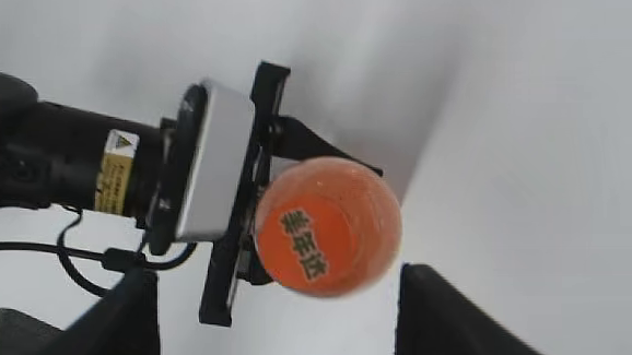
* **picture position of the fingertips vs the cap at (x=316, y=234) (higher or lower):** lower
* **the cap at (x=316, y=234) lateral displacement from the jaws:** right 1.2 cm
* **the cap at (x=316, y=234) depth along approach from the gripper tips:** 4.0 cm
